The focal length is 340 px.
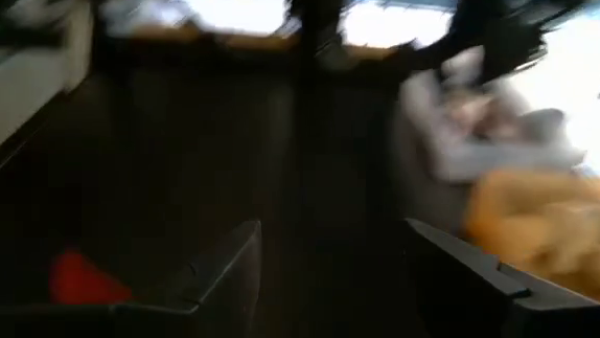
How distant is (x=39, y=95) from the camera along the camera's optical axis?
510mm

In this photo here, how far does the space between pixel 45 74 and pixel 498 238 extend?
2.253ft

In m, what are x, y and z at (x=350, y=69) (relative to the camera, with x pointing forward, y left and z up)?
(0.633, -0.094, 0.184)

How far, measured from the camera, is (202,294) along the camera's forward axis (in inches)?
2.37

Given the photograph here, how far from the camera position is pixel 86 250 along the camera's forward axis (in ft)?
1.074

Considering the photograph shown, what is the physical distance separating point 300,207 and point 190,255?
0.422 feet

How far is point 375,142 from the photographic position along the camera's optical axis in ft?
1.615

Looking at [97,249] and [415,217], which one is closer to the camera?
[97,249]

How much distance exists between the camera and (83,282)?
30.3 cm

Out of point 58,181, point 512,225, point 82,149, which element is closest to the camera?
point 512,225

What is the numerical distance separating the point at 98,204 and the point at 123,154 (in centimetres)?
8.5

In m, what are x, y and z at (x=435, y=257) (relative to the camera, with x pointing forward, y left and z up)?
(0.081, -0.033, -0.021)

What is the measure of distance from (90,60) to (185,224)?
1.325 ft

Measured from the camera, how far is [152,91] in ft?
1.796

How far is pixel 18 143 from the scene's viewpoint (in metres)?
0.431

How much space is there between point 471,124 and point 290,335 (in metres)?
0.435

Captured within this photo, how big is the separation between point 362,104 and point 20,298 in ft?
1.625

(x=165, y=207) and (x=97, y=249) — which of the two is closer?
(x=97, y=249)

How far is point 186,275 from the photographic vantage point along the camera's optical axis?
6.8 cm

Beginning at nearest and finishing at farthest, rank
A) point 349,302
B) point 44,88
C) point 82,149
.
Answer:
point 349,302
point 82,149
point 44,88

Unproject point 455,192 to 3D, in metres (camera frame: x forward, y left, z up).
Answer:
(0.426, -0.197, -0.029)

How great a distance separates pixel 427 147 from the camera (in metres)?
0.485
